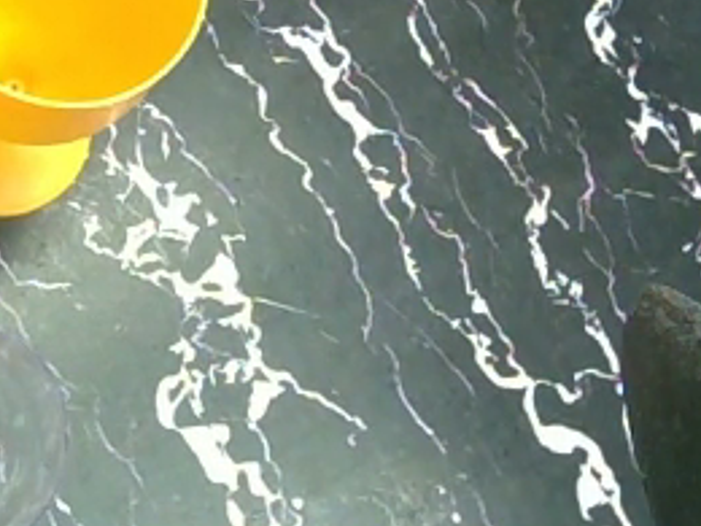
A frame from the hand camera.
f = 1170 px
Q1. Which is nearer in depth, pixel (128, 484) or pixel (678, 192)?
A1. pixel (128, 484)

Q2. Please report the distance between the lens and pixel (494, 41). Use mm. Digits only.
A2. 567

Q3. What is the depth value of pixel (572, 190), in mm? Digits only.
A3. 570

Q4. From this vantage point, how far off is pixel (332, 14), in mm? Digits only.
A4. 534

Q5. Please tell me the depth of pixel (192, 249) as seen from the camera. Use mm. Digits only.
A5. 487

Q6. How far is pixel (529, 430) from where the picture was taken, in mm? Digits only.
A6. 537

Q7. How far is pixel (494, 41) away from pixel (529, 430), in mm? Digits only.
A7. 185

